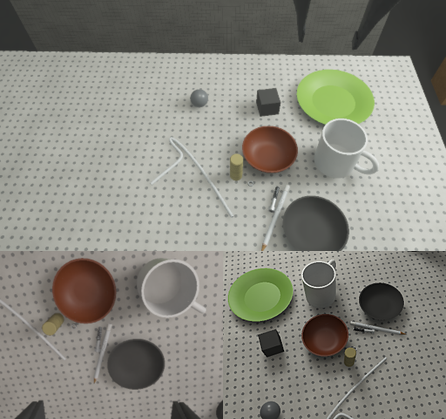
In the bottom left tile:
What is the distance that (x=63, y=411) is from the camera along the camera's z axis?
48.8 cm

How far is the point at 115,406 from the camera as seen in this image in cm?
47.9

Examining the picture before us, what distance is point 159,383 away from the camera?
45.6cm

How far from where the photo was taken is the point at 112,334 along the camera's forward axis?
420 mm

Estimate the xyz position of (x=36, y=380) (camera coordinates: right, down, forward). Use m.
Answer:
(-0.163, 0.100, 0.461)

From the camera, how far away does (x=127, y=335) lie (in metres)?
0.420

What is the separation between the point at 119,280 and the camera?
0.385m

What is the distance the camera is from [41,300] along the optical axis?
0.400m

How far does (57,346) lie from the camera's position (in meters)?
0.431

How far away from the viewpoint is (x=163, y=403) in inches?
18.62
